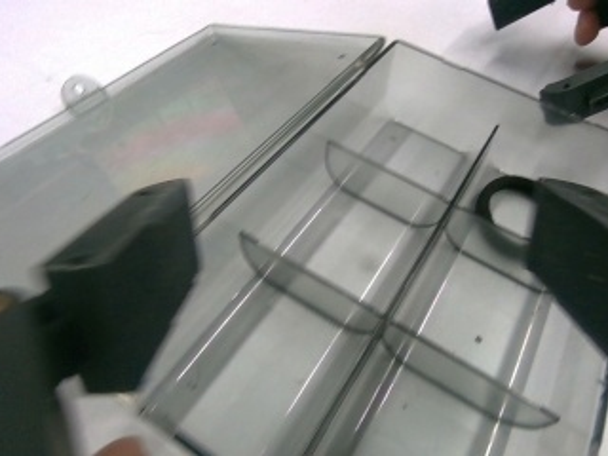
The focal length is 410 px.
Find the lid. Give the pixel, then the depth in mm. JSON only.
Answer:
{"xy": [158, 133], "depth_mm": 213}

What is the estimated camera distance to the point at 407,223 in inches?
7.29

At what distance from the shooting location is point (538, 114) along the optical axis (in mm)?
175

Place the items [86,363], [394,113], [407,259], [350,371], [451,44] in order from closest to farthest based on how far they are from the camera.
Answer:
[86,363], [350,371], [407,259], [394,113], [451,44]

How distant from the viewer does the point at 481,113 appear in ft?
0.626

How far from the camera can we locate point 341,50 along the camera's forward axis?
263 millimetres

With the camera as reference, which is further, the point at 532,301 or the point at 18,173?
the point at 18,173

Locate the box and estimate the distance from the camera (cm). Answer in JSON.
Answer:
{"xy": [434, 105], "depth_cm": 20.4}

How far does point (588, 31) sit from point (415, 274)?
0.209m

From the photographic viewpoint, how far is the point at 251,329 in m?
0.155

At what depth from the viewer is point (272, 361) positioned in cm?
14.8

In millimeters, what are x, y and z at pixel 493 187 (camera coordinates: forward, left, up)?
(191, -91, 20)

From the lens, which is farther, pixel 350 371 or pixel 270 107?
pixel 270 107

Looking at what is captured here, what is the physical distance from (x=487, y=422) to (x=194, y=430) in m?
0.098

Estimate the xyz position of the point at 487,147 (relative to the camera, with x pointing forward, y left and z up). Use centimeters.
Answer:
(18.6, -8.6, 3.8)

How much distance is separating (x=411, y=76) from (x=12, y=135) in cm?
19.4

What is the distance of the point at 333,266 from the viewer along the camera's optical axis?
0.561 feet

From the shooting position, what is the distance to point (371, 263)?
173 millimetres

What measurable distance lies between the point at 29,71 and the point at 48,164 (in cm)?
7.5

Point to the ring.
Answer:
[481,204]
